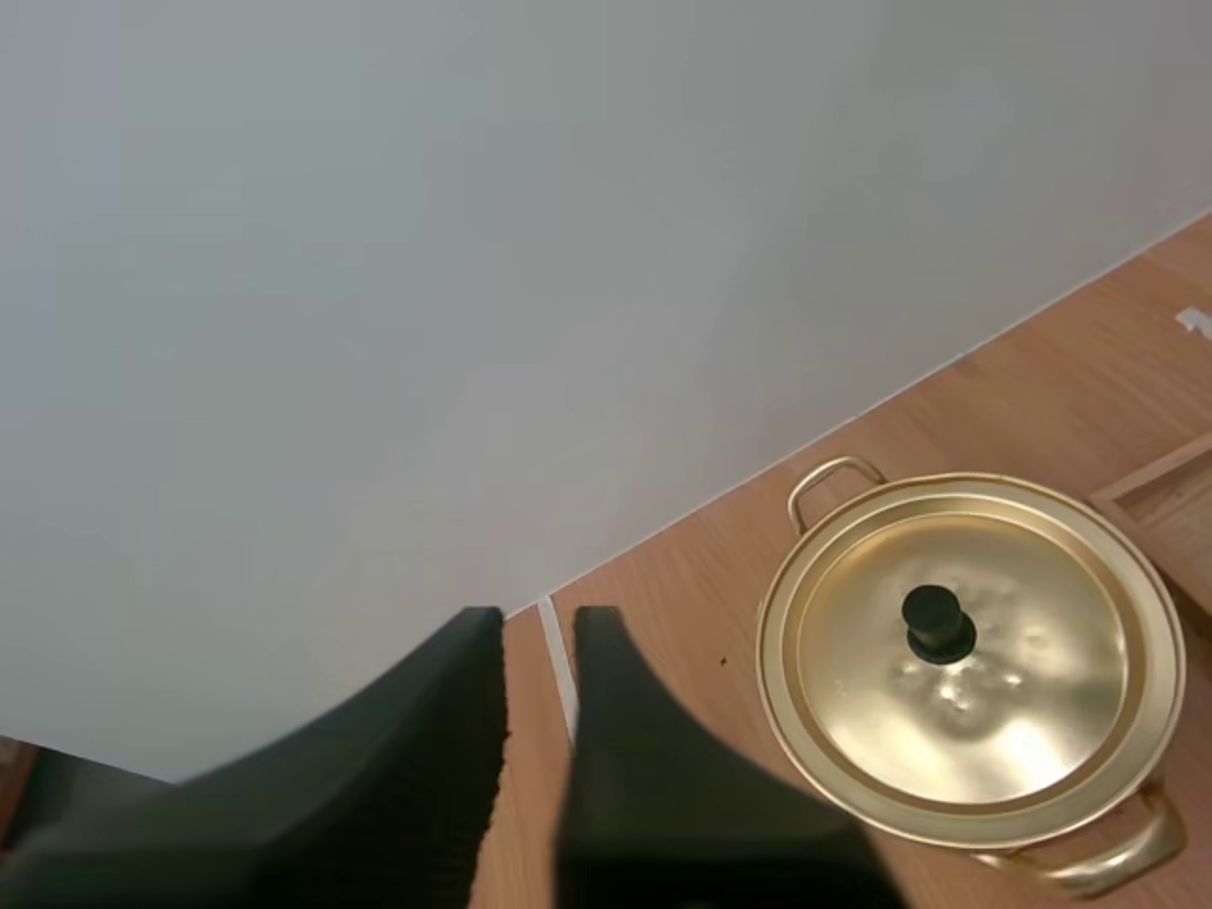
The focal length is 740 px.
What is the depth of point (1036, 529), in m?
0.33
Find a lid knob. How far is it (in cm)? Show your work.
Position in the image: (940, 635)
Endpoints: (930, 585), (947, 661)
Apparent span = sqrt((947 - 930)^2 + (661 - 585)^2) = 78 px
Actual span: about 3.3 cm
Distance from the camera = focal length * actual span / apparent span = 740 * 3.3 / 78 = 31.3 cm
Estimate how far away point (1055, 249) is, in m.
0.46
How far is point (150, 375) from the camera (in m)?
0.36
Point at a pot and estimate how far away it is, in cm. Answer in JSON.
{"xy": [974, 661], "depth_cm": 30.3}
